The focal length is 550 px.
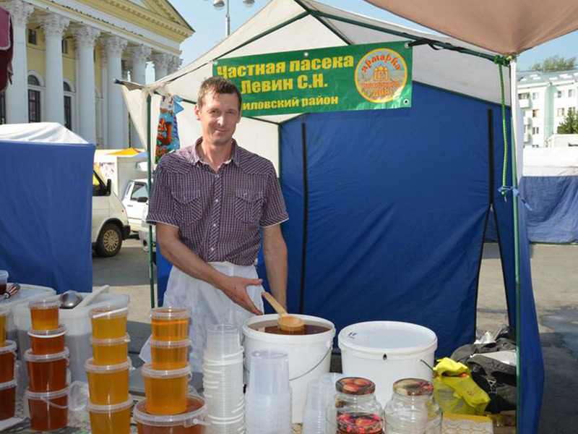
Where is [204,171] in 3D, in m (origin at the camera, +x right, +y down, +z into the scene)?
(-0.42, -0.23, 2.72)

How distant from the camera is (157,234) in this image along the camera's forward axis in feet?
9.02

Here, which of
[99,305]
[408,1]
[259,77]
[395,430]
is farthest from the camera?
[259,77]

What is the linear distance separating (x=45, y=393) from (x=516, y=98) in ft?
7.93

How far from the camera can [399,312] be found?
5.74 metres

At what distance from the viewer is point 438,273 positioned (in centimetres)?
556

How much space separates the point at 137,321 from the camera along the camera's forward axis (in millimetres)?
7684

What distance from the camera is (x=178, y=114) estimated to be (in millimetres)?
5949

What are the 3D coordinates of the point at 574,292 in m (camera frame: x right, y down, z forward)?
(5.18, 1.37, 10.00)

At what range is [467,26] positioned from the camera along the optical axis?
8.68 ft

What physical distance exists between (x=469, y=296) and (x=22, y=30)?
36242 mm

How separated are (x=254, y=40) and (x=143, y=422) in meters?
3.80

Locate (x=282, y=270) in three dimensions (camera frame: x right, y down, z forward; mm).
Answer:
(-32, 280, 2867)

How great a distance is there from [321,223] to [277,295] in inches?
131

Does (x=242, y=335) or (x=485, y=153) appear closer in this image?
(x=242, y=335)

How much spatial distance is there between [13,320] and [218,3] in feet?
64.7

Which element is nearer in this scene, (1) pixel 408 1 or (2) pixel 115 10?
(1) pixel 408 1

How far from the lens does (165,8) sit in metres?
48.0

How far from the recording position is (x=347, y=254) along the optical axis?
5.91 m

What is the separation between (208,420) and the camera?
1.66 meters

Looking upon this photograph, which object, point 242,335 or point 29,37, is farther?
point 29,37

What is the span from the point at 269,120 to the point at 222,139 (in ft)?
11.9

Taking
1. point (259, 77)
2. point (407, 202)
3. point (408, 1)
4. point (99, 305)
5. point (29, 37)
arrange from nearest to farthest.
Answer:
point (99, 305), point (408, 1), point (259, 77), point (407, 202), point (29, 37)
